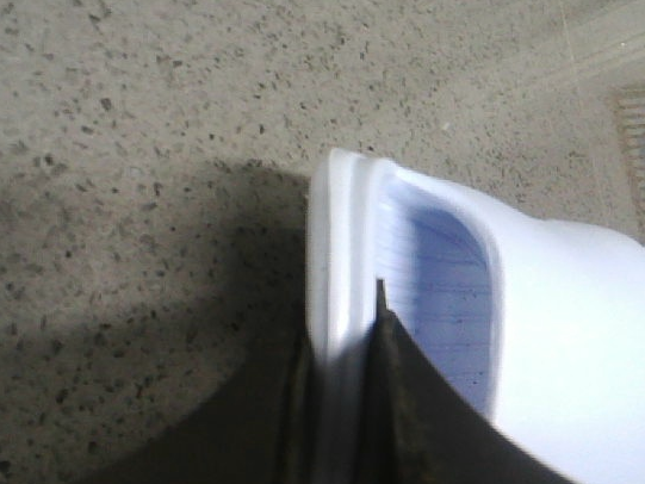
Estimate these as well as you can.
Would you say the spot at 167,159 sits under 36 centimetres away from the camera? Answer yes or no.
Yes.

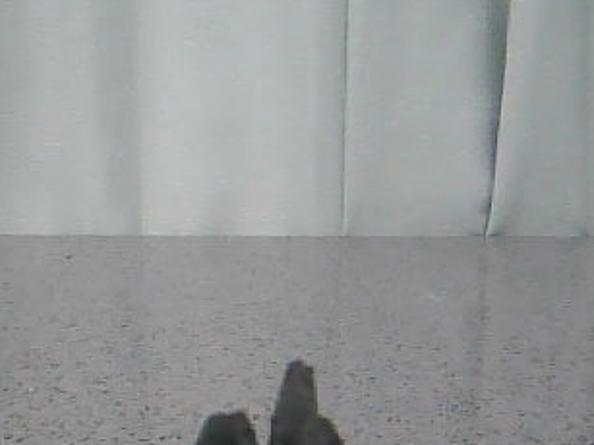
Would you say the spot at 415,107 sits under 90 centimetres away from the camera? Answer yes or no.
Yes.

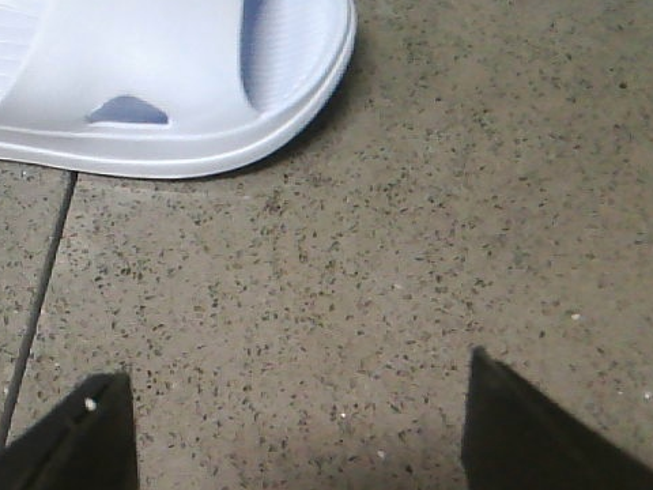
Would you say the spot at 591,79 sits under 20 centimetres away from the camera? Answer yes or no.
No.

